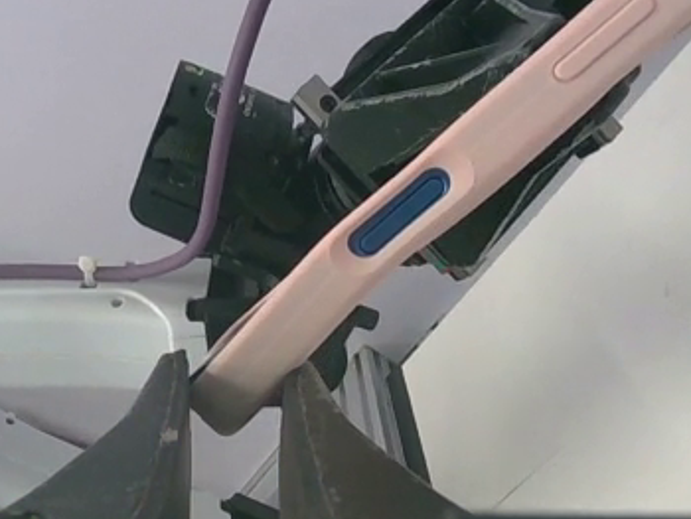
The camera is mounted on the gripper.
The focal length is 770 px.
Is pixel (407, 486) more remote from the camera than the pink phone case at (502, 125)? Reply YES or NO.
NO
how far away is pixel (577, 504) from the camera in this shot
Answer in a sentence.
Pixel (577, 504) sits 46.0 cm from the camera.
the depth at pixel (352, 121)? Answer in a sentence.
The picture puts pixel (352, 121) at a depth of 23.5 cm.
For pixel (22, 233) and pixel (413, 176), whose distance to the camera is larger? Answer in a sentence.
Of pixel (22, 233) and pixel (413, 176), the one farther from the camera is pixel (22, 233).
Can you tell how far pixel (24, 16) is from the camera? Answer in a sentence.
From where the picture was taken, pixel (24, 16) is about 60.1 cm away.
